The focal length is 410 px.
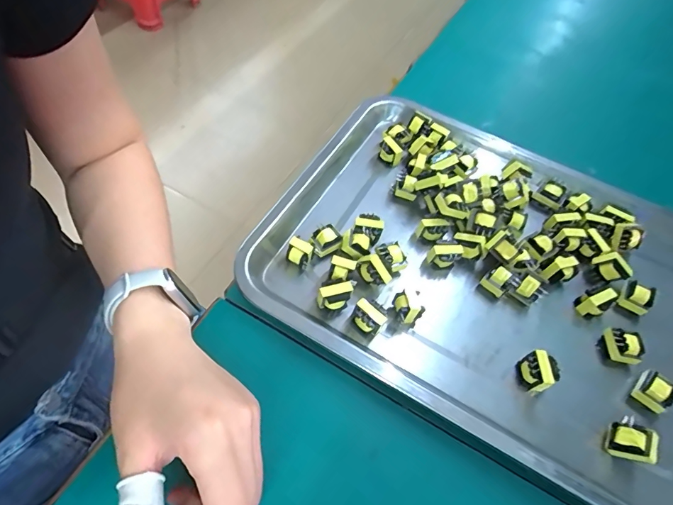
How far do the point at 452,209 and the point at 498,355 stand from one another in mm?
123

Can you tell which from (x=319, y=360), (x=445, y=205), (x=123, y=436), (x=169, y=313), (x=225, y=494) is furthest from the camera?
(x=445, y=205)

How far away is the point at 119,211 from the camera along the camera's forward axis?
1.044ft

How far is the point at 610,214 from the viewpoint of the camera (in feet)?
1.300

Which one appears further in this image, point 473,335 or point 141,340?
point 473,335

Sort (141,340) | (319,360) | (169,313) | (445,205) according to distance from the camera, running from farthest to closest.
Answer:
(445,205) > (319,360) > (169,313) > (141,340)

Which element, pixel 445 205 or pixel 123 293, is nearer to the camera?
pixel 123 293

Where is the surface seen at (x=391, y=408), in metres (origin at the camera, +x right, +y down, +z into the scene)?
(0.038, 0.111, 0.297)

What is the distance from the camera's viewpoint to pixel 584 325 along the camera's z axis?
0.360 m

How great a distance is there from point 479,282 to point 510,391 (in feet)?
0.290

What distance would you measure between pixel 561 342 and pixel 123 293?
0.335m

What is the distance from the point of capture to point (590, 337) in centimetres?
35.3

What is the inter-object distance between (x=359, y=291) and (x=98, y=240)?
21.3cm

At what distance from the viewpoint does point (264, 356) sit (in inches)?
12.21

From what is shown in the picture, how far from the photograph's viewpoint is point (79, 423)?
0.325 metres

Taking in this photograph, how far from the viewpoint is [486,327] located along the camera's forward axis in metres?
0.336

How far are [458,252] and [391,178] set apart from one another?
11.3 centimetres

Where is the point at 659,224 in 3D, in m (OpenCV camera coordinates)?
(0.295, -0.026, 0.408)

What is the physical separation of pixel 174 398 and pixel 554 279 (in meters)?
0.308

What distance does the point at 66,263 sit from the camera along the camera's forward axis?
380 mm

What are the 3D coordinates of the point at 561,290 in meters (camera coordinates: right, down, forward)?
(0.191, 0.032, 0.373)

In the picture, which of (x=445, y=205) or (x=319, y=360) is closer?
(x=319, y=360)

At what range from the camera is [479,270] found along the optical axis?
0.373m
